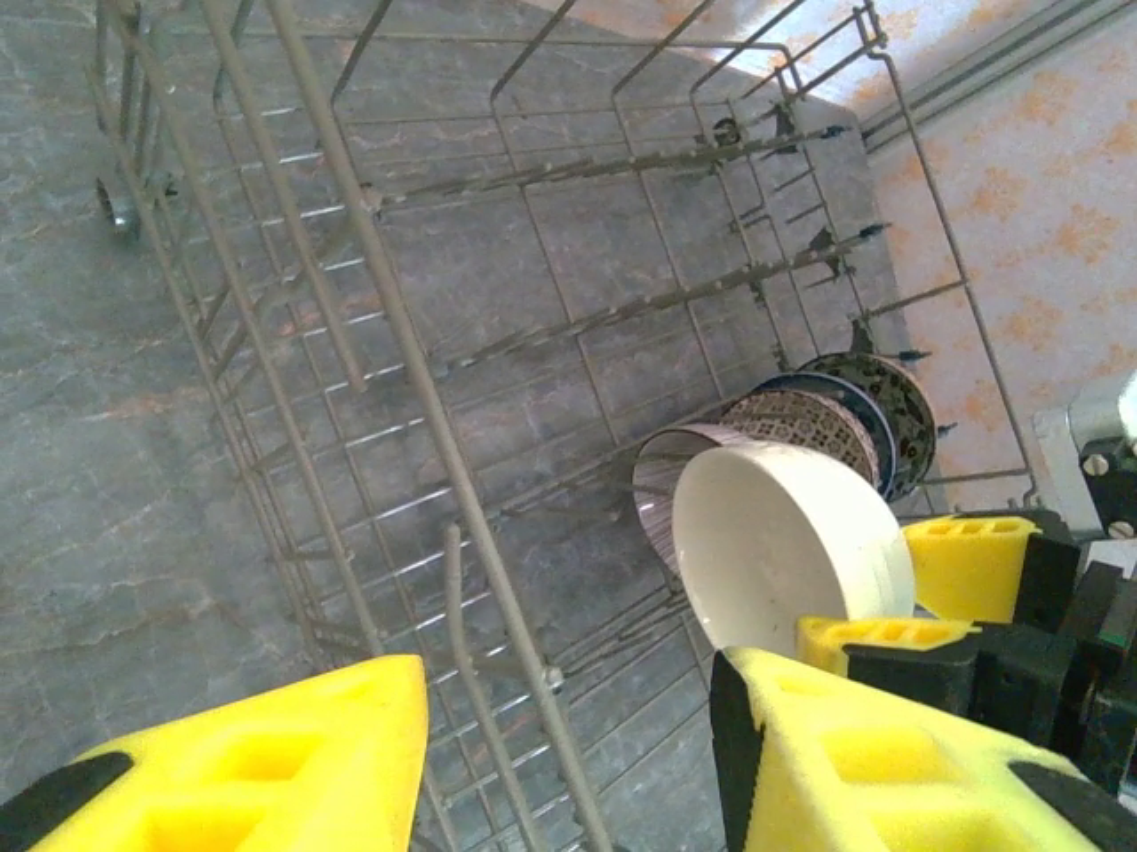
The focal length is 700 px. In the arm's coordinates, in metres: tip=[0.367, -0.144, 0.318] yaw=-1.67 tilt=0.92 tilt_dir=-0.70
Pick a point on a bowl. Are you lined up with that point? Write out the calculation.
Bowl: pixel (787, 536)
Going straight down, the gripper lands at: (202, 638)
Gap right in the picture ≈ 0.161 m
Gap up in the picture ≈ 0.036 m
Picture right, in the arm's axes = (cos(yaw), sin(yaw)) = (cos(-1.67), sin(-1.67)) = (-0.099, -0.995)
Picture up, in the arm's axes = (-sin(yaw), cos(yaw)) = (0.995, -0.099)
Move = gap right * picture right + gap up * picture up = 0.161 * (-0.099, -0.995) + 0.036 * (0.995, -0.099) = (0.020, -0.164) m
Target = tip + move = (0.367, -0.144) + (0.020, -0.164) = (0.387, -0.308) m
Distance to move = sqrt(0.020^2 + (-0.164)^2) = 0.165 m
Lined up (within 0.02 m)? 0.165 >= 0.02, so no
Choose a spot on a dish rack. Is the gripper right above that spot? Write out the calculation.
Dish rack: pixel (475, 244)
Going straight down, the gripper lands at: (202, 638)
Gap right in the picture ≈ 0.137 m
Gap up in the picture ≈ 0.250 m
Picture right, in the arm's axes = (cos(yaw), sin(yaw)) = (cos(-1.67), sin(-1.67)) = (-0.099, -0.995)
Picture up, in the arm's axes = (-sin(yaw), cos(yaw)) = (0.995, -0.099)
Move = gap right * picture right + gap up * picture up = 0.137 * (-0.099, -0.995) + 0.250 * (0.995, -0.099) = (0.235, -0.161) m
Target = tip + move = (0.367, -0.144) + (0.235, -0.161) = (0.602, -0.305) m
Distance to move = sqrt(0.235^2 + (-0.161)^2) = 0.285 m
Lined up (within 0.02 m)? 0.285 >= 0.02, so no
